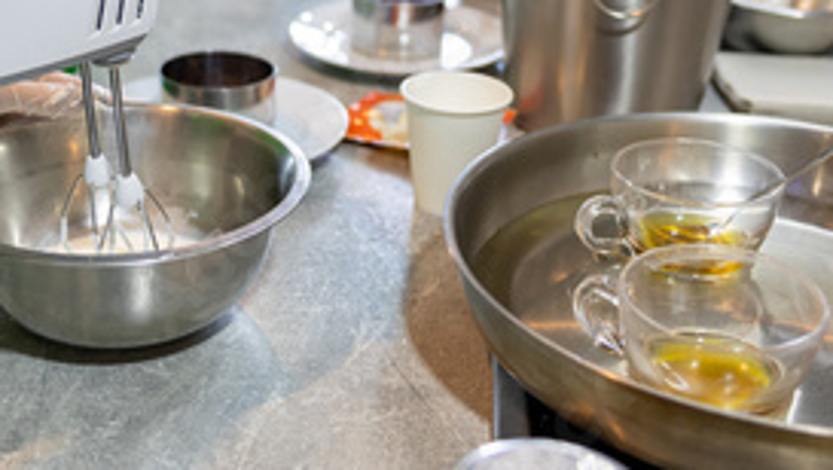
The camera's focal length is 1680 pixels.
measured depth of the white saucer at <291, 111> = 111.8 cm
3D distance between the glass cup at <709, 325> and the white saucer at <291, 111> = 38.6 cm
3D distance between pixel <318, 132> and pixel <56, 10> = 38.1 cm
sensor-to-glass cup at <709, 325> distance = 81.9 cm
distance camera to pixel <50, 431> = 79.6 cm
